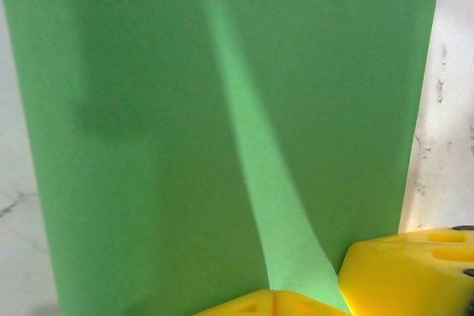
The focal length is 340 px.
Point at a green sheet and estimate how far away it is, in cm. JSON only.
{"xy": [219, 143], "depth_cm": 7.3}
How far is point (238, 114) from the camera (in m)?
0.07
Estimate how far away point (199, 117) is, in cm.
6.9
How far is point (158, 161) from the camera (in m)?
0.07
